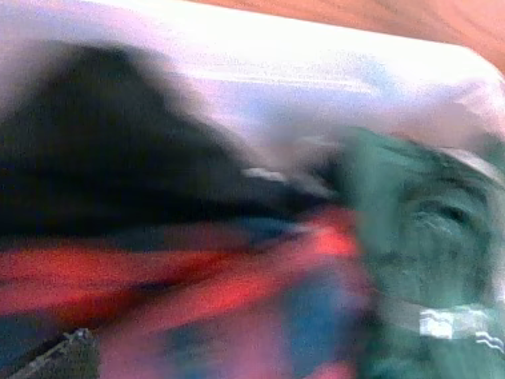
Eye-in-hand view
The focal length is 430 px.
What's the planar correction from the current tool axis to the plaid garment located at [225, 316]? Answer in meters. left by 0.028 m, then down by 0.053 m
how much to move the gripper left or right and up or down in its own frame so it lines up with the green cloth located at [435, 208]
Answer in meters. right by 0.076 m, then down by 0.036 m
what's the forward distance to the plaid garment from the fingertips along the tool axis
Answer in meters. 0.069 m
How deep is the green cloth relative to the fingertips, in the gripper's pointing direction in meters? 0.135 m
